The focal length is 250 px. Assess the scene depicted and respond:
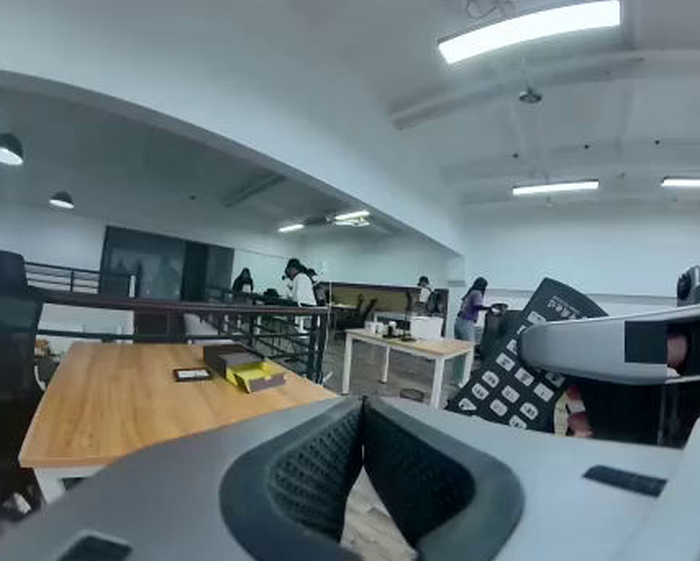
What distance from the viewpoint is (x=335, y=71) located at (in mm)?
2254

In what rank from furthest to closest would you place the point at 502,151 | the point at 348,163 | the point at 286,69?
the point at 502,151, the point at 348,163, the point at 286,69

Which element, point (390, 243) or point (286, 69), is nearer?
point (286, 69)

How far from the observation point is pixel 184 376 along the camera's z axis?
922 mm

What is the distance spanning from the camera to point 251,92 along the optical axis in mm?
1681

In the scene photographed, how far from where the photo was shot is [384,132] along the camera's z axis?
296.1cm

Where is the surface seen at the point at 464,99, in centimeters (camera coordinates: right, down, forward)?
(135.7, -217.7, 239.2)

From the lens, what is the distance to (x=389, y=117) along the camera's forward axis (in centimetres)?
298.9

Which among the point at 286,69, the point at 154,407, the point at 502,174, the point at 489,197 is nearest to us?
the point at 154,407

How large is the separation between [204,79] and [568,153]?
4.689 meters

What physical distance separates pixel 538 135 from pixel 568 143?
1.772 feet

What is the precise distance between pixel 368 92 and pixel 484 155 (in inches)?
83.21

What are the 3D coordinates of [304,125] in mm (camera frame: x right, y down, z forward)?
(-443, -1461, 2096)

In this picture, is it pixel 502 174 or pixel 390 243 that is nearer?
pixel 502 174

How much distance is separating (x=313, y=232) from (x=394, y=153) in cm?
417.5

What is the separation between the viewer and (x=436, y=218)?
4.037 metres

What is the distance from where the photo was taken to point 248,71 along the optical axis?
63.72 inches

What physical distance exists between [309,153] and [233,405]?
6.987 ft

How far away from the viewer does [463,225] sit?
4930mm

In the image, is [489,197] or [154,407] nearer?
[154,407]

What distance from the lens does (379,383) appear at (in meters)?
3.427

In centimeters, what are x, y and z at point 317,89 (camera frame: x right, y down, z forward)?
(-35.0, -194.6, 214.3)

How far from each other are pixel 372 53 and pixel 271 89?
1.267m
